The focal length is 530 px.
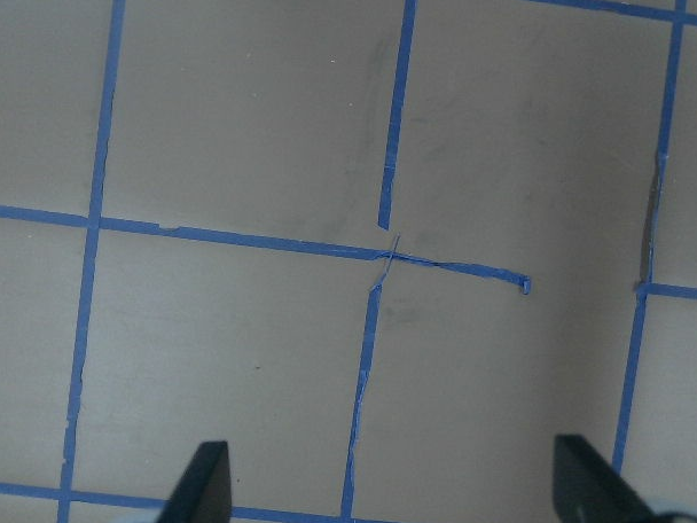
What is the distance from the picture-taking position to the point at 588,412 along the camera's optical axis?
47.6 centimetres

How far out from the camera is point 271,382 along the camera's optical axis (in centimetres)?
46.4

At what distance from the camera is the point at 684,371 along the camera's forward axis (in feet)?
1.568

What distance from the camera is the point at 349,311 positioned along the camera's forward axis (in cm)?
46.3

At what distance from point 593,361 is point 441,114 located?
25.7 centimetres

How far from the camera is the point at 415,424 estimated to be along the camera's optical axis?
471 millimetres

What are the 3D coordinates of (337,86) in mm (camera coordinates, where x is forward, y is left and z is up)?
(452, 9, 149)

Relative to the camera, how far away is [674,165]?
18.40 inches

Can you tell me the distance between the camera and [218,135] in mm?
450

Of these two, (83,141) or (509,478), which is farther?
(509,478)

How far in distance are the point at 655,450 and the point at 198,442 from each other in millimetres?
408

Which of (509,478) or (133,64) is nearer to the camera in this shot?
(133,64)

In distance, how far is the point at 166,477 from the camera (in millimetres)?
464

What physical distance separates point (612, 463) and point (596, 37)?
378 millimetres

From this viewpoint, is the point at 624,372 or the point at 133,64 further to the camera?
the point at 624,372

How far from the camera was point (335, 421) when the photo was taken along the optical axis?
1.534ft

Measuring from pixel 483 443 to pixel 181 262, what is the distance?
1.012 feet

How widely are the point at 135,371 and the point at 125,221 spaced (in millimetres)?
128

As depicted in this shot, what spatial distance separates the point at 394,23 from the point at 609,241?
10.46 inches

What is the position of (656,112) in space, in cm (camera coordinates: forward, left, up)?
(46.4, -26.9, 13.0)

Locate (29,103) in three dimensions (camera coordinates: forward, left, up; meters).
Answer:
(0.442, 0.267, 0.132)
